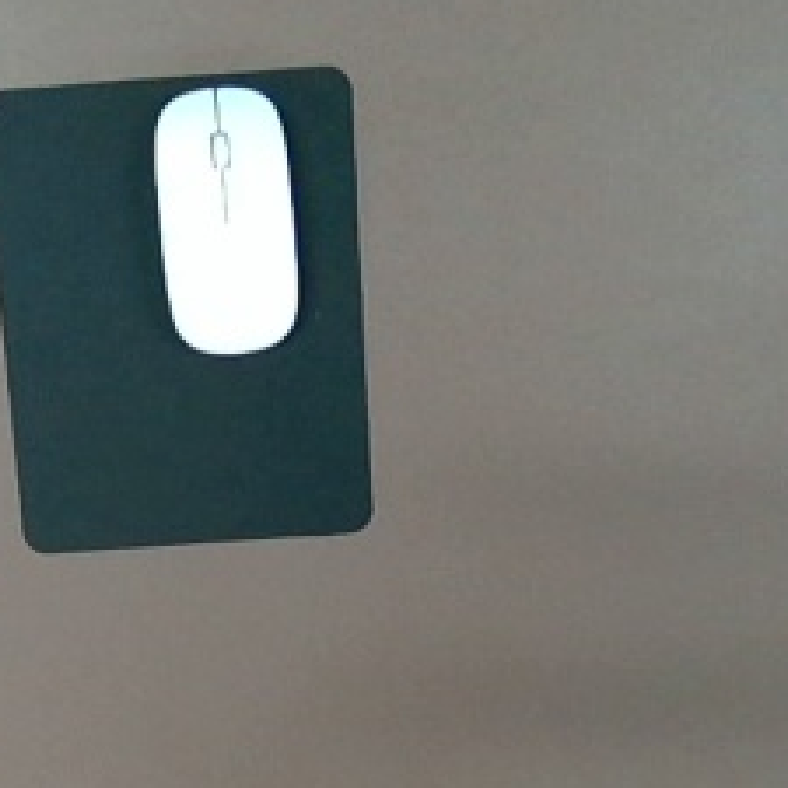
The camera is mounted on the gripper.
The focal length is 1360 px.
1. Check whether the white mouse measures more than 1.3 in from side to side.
yep
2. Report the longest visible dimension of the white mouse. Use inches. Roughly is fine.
4 in
